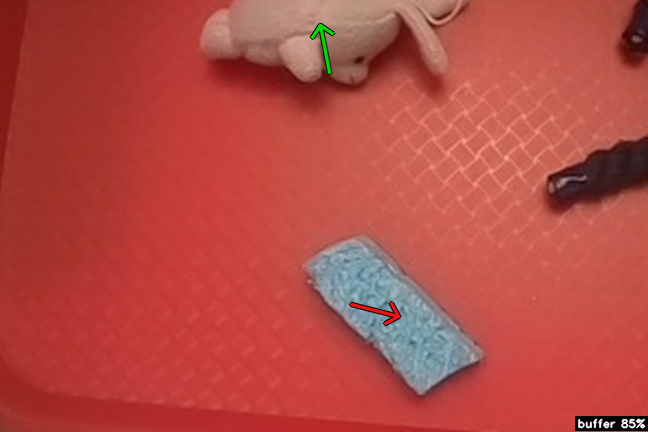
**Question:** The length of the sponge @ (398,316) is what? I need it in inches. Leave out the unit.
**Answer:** 2.7

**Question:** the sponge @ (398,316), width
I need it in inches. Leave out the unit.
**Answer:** 1.1

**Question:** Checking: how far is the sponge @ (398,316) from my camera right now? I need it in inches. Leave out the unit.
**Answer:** 10.9

